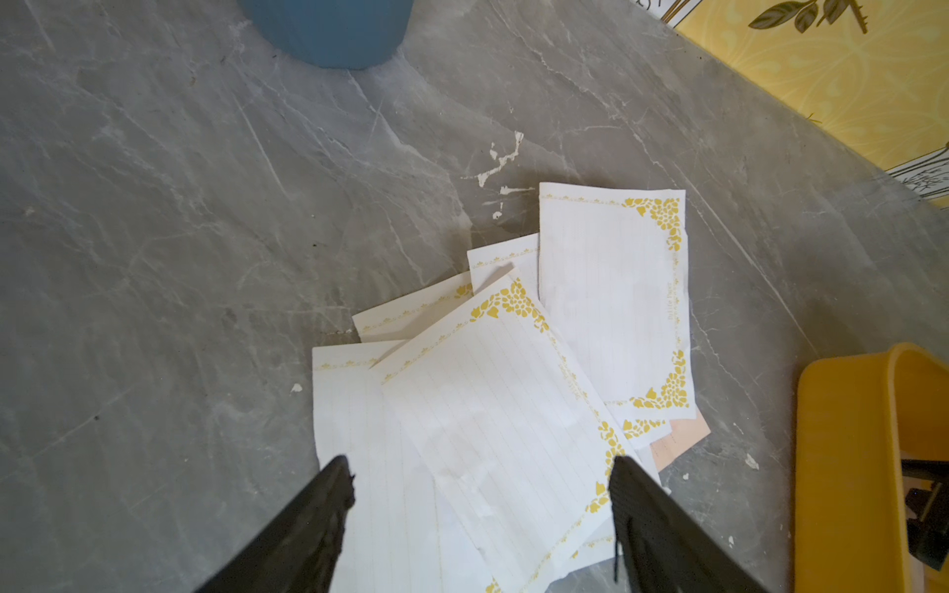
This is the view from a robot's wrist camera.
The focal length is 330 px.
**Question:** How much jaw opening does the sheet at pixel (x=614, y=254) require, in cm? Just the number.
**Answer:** 9.8

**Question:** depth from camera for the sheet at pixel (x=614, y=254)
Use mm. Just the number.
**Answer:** 224

